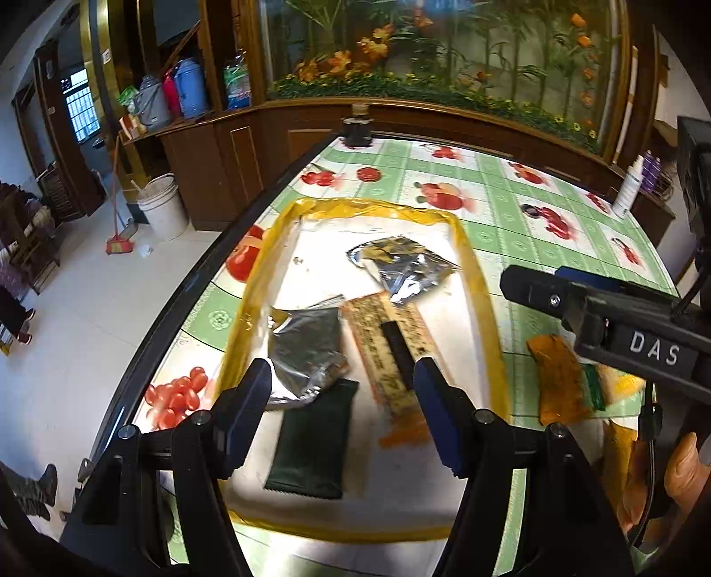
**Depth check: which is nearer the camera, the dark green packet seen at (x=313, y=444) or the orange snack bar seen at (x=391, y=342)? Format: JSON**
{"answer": "dark green packet"}

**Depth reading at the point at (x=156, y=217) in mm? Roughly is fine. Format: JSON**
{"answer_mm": 1448}

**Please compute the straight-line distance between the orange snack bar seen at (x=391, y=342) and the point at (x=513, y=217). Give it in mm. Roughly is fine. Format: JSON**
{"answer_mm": 306}

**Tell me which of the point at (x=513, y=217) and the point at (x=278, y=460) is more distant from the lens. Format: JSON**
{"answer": "point at (x=513, y=217)"}

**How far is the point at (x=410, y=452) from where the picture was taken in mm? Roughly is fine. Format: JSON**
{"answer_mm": 162}

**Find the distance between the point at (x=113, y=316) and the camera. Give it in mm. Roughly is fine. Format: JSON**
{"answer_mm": 1180}

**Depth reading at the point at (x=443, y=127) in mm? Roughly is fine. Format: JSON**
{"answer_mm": 992}

